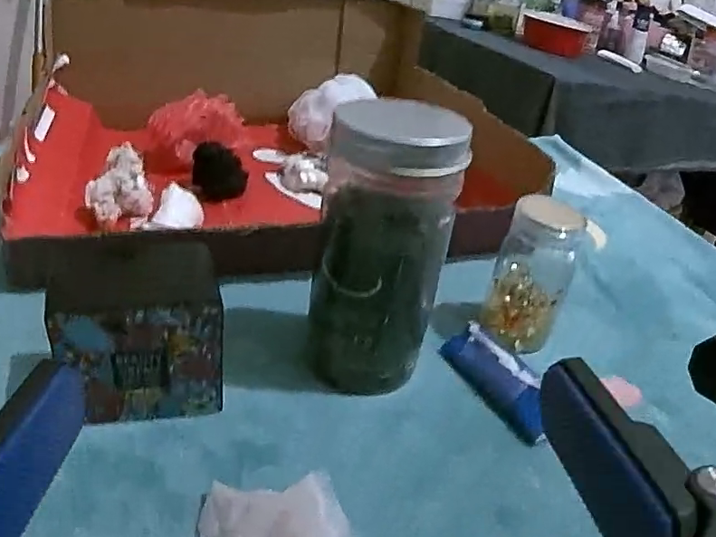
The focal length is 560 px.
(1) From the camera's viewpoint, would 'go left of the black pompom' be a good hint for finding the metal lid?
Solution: no
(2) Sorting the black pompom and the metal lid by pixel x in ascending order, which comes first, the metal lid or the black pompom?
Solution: the black pompom
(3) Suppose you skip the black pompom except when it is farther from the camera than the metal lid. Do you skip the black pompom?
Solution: no
